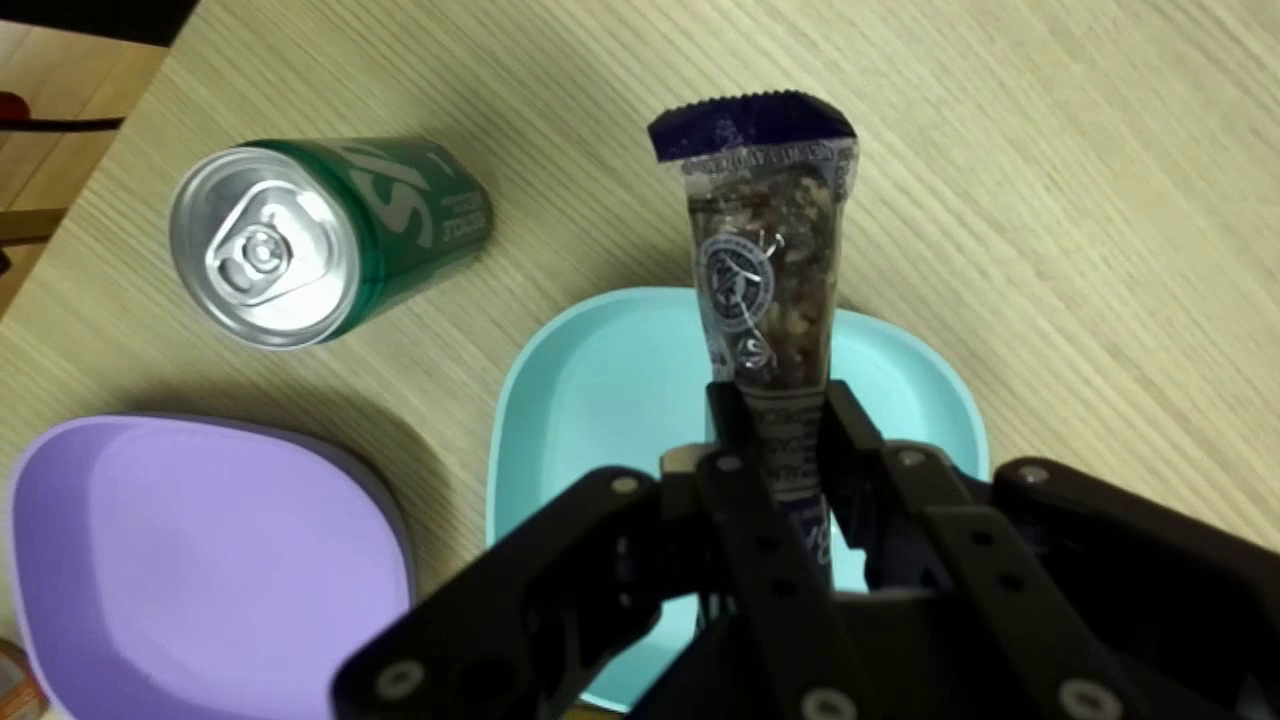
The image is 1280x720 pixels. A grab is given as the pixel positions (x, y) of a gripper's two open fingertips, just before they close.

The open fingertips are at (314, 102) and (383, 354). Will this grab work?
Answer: Yes

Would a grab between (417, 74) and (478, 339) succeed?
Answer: No

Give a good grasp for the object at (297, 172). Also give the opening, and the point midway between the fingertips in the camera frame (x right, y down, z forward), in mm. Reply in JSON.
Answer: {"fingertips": [[286, 105], [363, 360]], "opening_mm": 78, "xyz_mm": [-97, -34, 220]}

